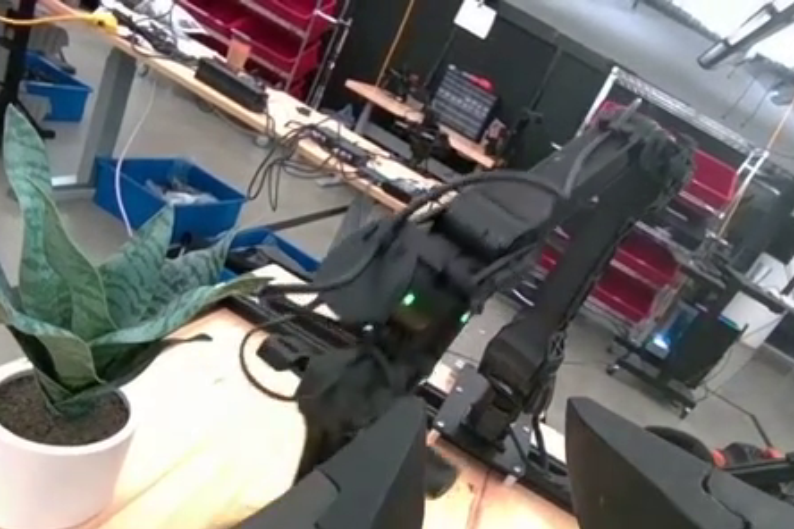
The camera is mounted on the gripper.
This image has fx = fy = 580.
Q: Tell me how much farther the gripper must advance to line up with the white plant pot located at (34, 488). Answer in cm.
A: 21
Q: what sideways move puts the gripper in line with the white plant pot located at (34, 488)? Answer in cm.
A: left: 27
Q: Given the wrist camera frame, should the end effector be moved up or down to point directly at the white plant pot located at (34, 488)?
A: down
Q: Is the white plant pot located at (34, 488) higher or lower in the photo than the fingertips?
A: lower
